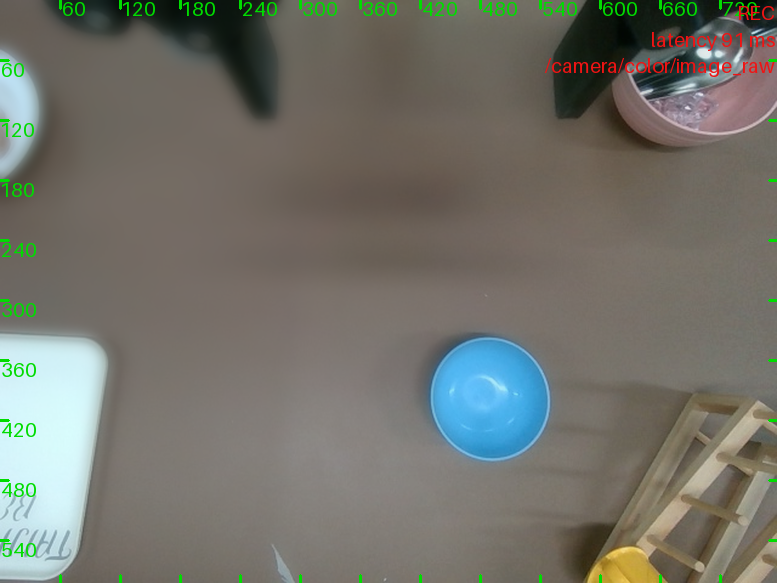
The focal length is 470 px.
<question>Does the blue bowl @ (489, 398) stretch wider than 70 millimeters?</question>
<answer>yes</answer>
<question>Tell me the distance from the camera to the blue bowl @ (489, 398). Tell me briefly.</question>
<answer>Estimated at 557 millimeters.</answer>
